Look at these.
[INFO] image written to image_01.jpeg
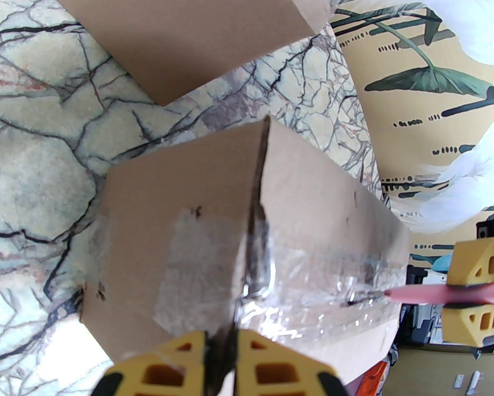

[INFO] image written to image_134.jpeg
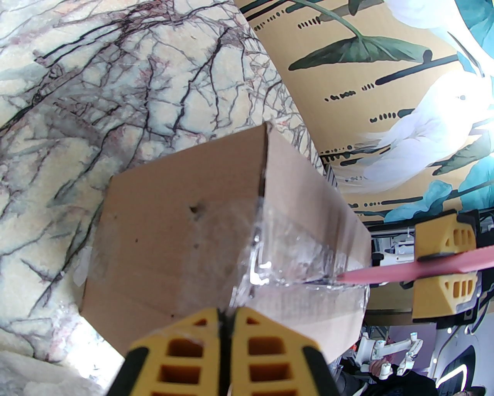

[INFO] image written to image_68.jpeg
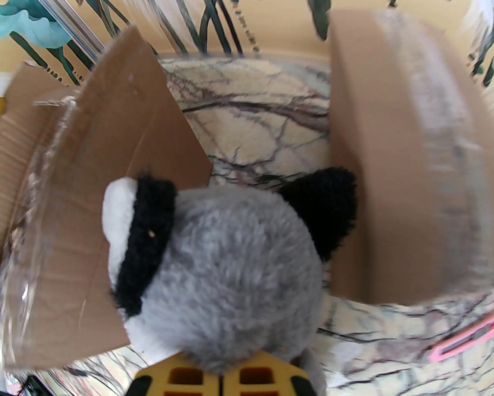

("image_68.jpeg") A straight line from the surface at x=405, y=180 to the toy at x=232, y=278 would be 10 cm long.
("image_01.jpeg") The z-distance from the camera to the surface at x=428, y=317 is 127 cm.
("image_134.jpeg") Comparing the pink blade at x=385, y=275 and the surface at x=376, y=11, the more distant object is the surface at x=376, y=11.
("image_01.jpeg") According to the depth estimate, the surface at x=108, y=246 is 17 cm from the camera.
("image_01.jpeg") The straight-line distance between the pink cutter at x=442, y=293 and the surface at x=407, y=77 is 62 cm.
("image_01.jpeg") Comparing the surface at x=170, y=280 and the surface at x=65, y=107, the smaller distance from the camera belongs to the surface at x=170, y=280.
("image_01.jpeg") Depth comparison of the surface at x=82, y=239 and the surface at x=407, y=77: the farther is the surface at x=407, y=77.
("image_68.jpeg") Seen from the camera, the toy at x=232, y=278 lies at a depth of 7 cm.
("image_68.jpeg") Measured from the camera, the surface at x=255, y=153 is 32 cm away.
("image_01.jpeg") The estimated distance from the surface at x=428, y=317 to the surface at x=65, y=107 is 175 cm.
